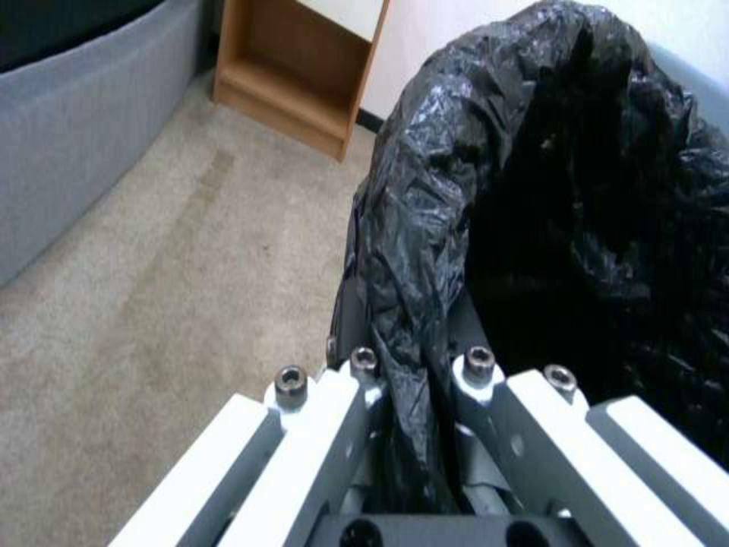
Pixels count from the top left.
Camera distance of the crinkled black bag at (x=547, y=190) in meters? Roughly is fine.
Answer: 0.19 metres
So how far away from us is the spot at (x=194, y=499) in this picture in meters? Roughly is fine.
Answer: 0.07 metres
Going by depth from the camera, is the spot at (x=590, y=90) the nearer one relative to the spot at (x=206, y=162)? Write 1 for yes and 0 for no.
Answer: 1
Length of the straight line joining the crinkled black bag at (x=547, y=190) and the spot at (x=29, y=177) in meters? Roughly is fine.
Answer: 0.60 metres
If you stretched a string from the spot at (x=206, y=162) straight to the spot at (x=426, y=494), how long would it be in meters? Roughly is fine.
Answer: 0.86 metres
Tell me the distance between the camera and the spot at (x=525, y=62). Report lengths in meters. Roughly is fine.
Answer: 0.14 metres
